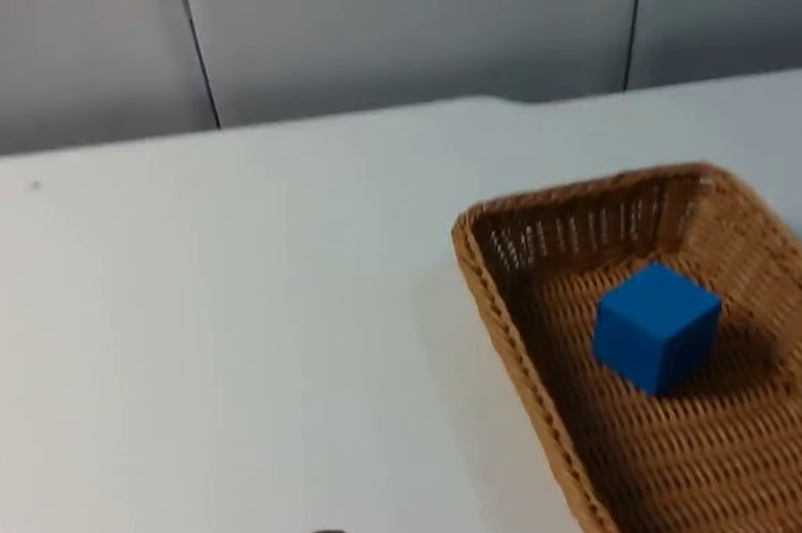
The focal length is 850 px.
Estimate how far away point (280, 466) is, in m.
0.51
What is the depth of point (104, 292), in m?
0.64
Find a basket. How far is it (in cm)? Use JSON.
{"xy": [697, 489], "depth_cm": 46.7}
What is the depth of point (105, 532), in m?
0.49
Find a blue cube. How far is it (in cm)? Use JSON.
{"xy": [657, 321], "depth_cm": 48.6}
